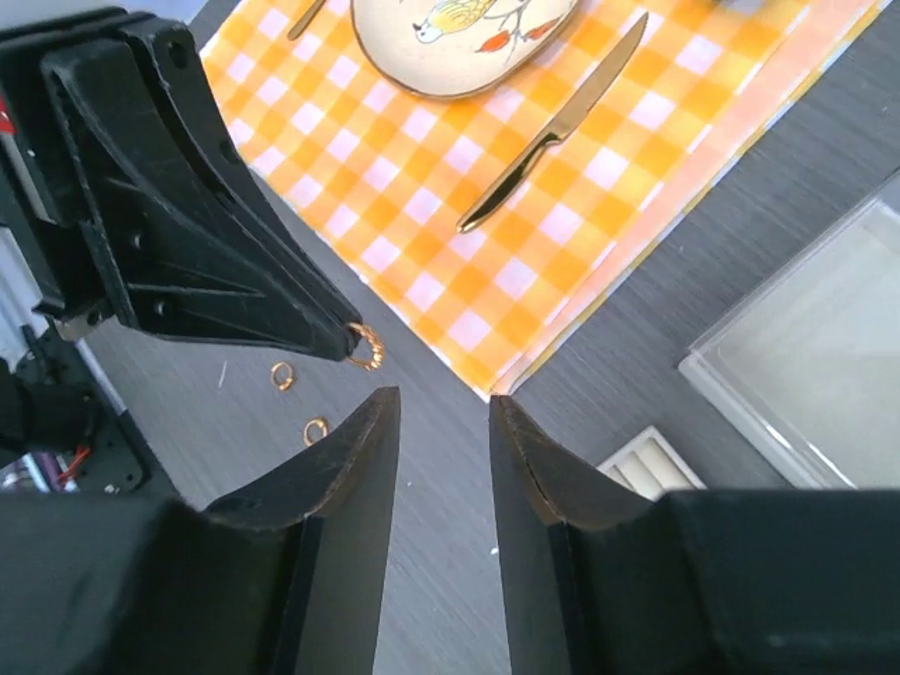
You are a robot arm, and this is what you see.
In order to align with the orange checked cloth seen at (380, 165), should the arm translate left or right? left
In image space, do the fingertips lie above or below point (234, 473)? above
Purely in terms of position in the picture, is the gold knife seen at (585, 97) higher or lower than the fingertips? higher
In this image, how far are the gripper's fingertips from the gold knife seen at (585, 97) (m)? 0.350
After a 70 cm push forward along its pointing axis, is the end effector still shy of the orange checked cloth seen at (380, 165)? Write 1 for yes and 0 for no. 0
